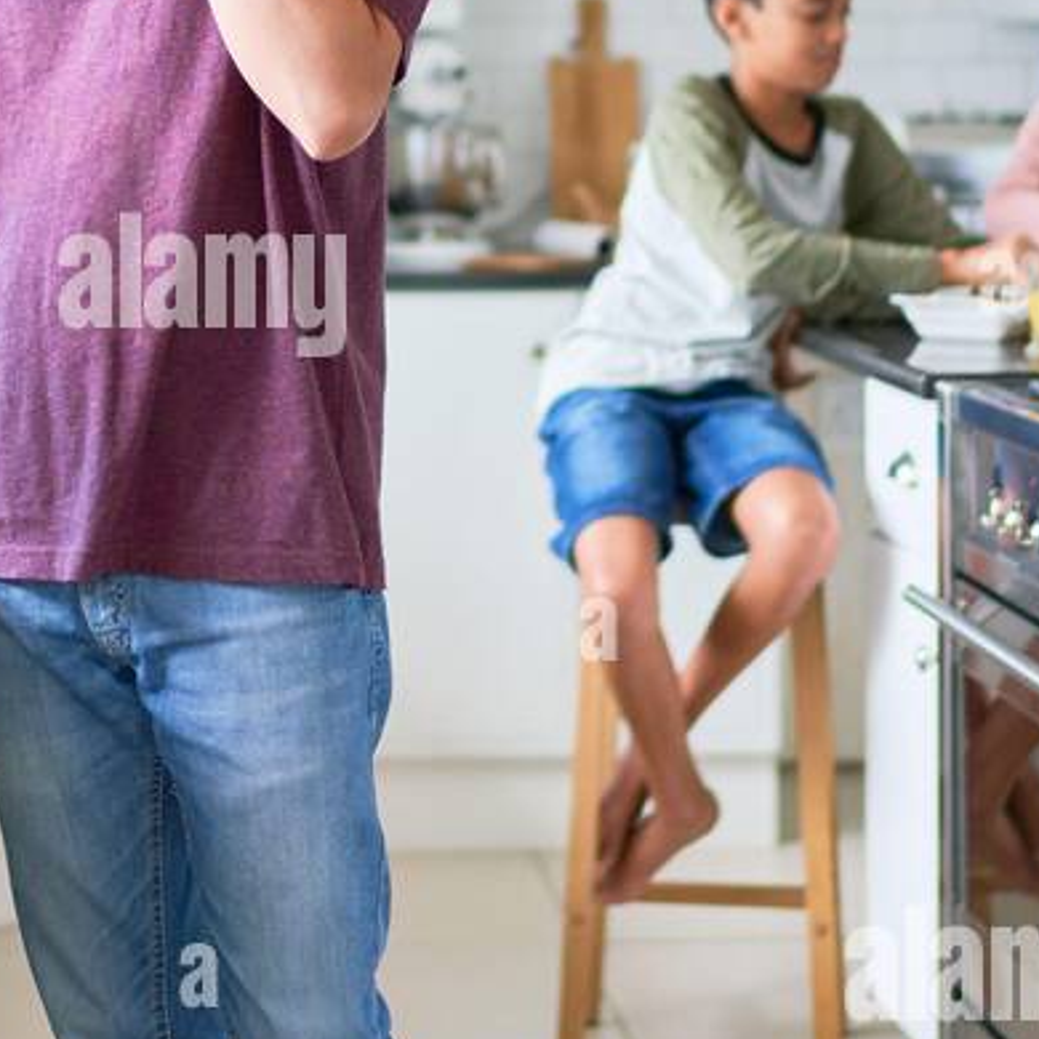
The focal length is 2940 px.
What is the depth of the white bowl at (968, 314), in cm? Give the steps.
Edge pixels: (899, 317), (1027, 319)
Real span ≈ 13.1 cm
Span in pixels = √((1027 - 899)² + (319 - 317)²) = 128 px
Distance from the camera = focal length × real span / span in pixels = 2940 × 13.1 / 128 = 300.9 cm
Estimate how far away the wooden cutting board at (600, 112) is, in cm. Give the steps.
Edge pixels: (596, 0), (596, 230)
Real span ≈ 39.5 cm
Span in pixels = 230 - 0 = 230 px
Distance from the camera = focal length × real span / span in pixels = 2940 × 39.5 / 230 = 504.9 cm
